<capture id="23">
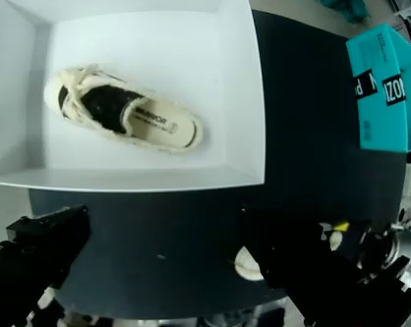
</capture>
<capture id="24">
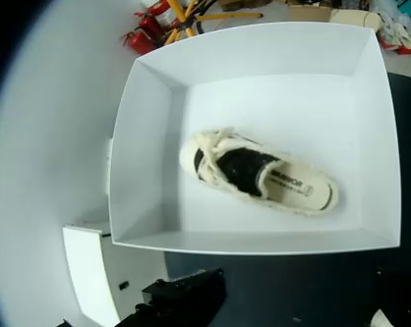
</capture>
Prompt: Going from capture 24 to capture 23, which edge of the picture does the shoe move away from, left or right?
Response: right

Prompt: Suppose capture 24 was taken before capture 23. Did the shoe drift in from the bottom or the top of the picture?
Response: the bottom

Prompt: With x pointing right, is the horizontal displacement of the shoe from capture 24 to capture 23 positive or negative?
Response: negative

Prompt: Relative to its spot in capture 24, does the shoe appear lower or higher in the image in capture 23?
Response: higher

